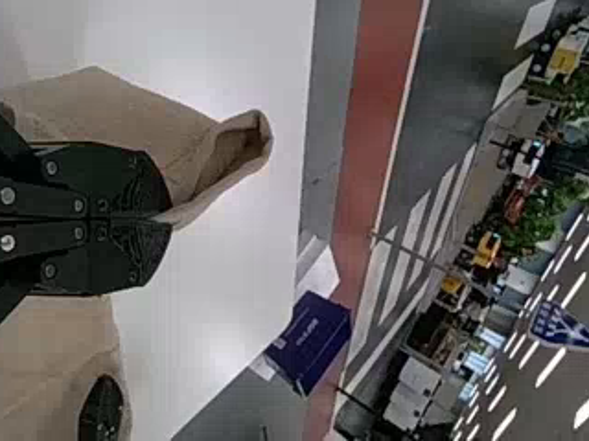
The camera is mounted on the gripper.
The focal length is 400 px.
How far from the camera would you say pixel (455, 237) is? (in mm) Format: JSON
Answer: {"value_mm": 7555}
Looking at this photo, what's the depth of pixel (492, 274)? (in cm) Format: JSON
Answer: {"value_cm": 924.6}
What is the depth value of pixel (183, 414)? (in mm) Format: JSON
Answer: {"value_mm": 791}
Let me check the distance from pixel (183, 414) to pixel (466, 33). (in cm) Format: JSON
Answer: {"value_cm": 398.5}
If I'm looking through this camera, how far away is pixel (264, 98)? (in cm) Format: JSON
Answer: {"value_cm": 58.8}
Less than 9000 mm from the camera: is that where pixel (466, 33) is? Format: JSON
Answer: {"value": true}
